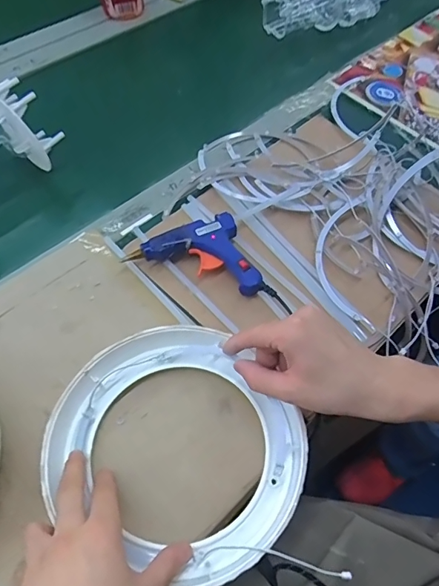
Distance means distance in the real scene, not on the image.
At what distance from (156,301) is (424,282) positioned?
0.975ft

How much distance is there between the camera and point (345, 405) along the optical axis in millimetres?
339

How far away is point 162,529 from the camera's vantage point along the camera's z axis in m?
0.369

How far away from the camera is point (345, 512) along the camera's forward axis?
448mm

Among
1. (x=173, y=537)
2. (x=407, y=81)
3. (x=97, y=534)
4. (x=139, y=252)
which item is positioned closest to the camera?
(x=97, y=534)

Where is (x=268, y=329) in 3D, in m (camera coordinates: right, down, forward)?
(0.039, 0.030, 0.352)

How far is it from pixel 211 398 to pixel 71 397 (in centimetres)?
12.6

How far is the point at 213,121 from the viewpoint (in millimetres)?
927

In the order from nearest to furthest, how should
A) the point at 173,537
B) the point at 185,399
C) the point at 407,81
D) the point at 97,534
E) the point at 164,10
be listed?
the point at 97,534
the point at 173,537
the point at 185,399
the point at 407,81
the point at 164,10

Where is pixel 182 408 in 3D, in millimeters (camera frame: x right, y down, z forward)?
(-34, 110, 420)

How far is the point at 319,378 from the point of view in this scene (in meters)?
0.339

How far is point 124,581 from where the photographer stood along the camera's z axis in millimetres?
284

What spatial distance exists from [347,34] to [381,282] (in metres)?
0.552

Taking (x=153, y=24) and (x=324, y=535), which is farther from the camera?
(x=153, y=24)

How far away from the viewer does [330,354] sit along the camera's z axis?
335 millimetres

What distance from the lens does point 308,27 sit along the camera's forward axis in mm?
778

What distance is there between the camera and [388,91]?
69.8 cm

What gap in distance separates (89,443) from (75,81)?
0.726m

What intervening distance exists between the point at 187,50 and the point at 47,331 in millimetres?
630

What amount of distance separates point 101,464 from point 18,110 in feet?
1.291

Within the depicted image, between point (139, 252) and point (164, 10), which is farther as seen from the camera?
point (164, 10)

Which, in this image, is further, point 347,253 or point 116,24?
point 116,24

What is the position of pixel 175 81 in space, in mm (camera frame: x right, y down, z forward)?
(-83, -407, 901)
